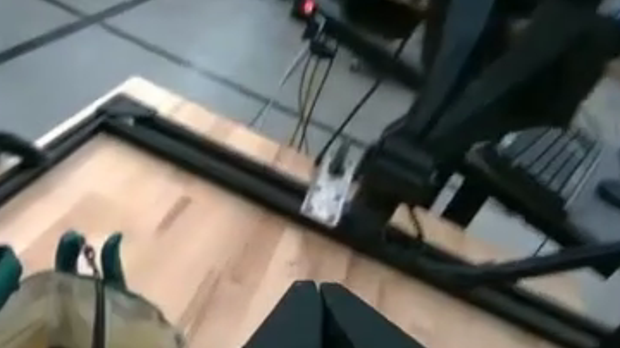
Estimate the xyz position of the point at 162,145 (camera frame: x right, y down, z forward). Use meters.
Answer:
(-0.195, -0.037, 0.726)

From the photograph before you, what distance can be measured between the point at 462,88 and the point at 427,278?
20.50 inches

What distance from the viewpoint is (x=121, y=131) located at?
2.364 feet

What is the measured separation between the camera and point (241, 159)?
2.507ft

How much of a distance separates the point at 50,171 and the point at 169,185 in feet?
0.462

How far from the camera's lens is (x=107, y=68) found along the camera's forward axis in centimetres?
265.4

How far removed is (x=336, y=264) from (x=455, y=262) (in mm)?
173

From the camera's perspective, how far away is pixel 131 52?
113.56 inches

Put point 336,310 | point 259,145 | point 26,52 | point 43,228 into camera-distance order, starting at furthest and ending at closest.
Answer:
point 26,52
point 259,145
point 43,228
point 336,310

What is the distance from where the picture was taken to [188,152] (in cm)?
73.7

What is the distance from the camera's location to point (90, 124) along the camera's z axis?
70.2cm

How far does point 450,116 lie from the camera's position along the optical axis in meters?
0.240

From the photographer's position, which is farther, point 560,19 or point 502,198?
point 502,198

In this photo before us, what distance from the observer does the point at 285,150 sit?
0.844m

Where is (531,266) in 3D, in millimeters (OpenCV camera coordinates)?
(269, 113, 695)

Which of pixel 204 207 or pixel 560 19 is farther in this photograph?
pixel 204 207

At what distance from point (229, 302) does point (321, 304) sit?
1.646 ft

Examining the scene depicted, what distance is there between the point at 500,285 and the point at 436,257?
0.310 ft

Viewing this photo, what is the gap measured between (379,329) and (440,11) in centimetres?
20.5

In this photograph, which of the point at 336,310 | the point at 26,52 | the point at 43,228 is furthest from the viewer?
the point at 26,52

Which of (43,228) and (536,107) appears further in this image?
(43,228)

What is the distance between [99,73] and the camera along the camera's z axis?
2.579 m

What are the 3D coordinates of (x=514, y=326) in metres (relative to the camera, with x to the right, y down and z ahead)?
(0.264, 0.199, 0.735)
